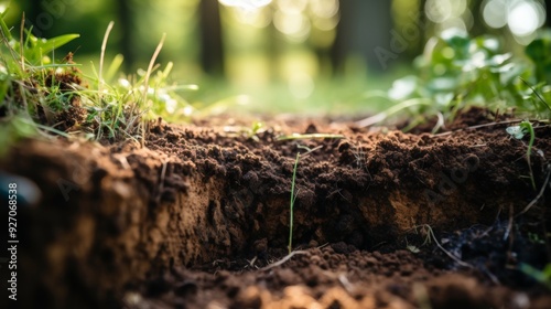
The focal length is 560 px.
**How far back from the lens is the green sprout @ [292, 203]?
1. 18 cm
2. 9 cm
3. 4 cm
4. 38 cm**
4.

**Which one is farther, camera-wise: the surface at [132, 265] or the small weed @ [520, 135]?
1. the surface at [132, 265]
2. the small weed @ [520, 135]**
2.

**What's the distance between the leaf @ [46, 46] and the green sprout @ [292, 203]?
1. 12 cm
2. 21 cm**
2.

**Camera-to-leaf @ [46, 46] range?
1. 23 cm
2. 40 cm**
2.

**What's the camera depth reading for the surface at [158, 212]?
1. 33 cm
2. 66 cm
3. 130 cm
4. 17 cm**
1.

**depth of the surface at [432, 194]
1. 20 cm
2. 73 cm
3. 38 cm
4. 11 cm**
3.

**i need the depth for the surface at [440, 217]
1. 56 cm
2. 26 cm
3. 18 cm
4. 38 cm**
4.

